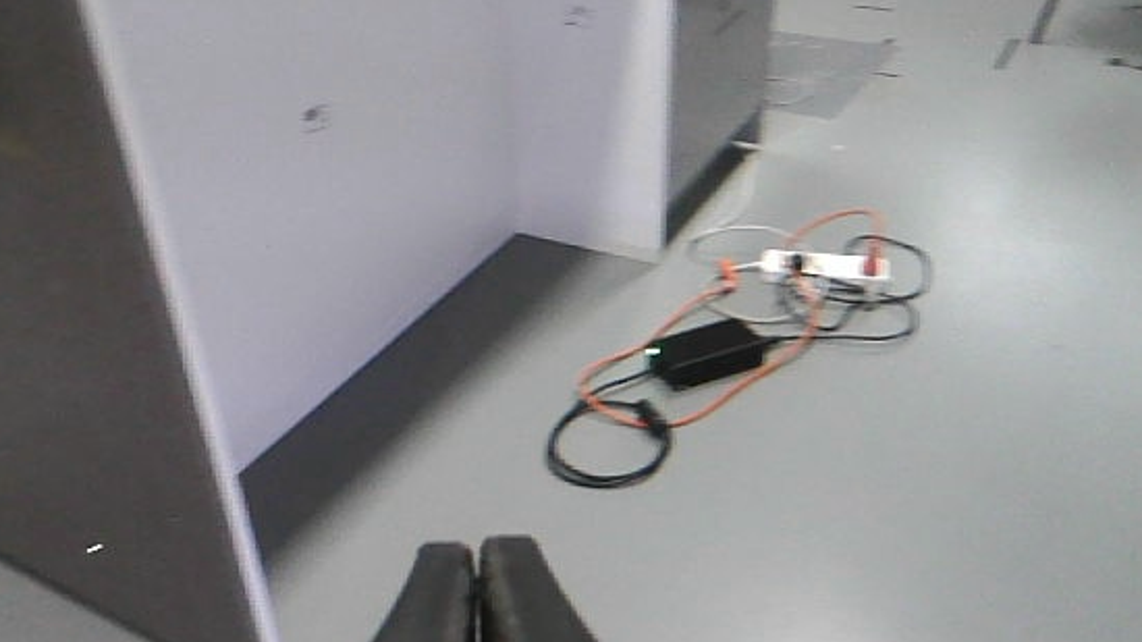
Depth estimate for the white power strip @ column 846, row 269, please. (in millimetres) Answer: 1872 mm
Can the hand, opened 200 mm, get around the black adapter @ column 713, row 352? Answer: Yes
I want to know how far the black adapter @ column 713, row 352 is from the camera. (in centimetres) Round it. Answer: 164 cm
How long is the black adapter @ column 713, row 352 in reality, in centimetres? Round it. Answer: 20 cm
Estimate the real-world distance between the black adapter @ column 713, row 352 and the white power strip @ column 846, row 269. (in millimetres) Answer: 402 mm
